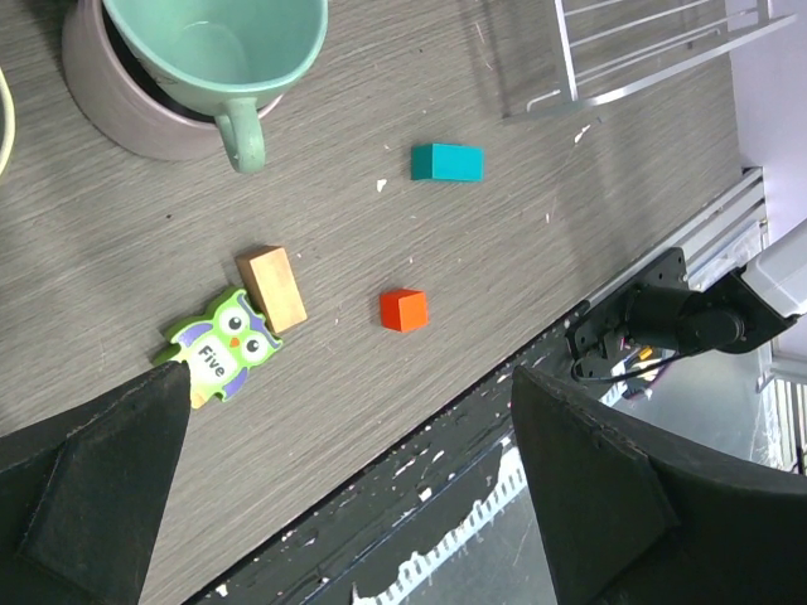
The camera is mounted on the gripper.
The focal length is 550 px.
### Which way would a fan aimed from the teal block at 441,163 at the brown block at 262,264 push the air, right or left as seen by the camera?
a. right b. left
b. left

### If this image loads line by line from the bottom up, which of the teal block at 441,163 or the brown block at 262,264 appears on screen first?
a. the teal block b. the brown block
b. the brown block

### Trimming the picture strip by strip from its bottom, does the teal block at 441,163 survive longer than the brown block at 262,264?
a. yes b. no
a. yes

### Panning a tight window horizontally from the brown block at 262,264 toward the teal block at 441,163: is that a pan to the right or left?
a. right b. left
a. right

